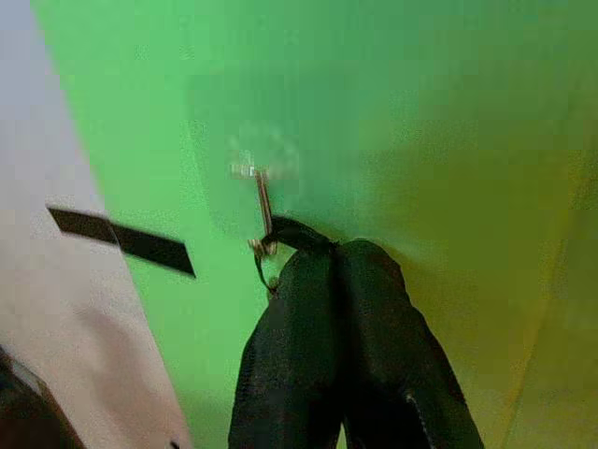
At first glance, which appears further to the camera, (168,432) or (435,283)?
(168,432)

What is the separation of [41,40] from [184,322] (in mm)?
125

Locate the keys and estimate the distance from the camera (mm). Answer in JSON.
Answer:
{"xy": [263, 252], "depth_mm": 115}

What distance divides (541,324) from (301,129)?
7.0 cm

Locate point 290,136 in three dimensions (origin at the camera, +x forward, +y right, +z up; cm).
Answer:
(9.4, -0.2, 2.1)

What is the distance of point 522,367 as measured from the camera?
92 mm

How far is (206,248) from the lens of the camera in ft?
0.445

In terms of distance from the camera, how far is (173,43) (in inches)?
3.96

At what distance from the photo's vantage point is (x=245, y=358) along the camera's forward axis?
0.219 ft

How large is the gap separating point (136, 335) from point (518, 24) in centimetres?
22.6

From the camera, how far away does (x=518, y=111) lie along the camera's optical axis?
0.220ft

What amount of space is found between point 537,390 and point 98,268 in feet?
0.665

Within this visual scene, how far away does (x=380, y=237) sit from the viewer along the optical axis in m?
0.094

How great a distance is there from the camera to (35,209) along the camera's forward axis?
21.6cm

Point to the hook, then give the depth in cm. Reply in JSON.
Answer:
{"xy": [262, 193], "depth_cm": 10.6}

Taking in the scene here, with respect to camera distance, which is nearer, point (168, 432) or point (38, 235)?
point (38, 235)

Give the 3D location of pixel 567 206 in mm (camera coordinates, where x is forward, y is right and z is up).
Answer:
(70, 50, 3)

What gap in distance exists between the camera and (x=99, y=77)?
0.410ft

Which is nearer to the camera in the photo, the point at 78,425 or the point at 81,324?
the point at 81,324
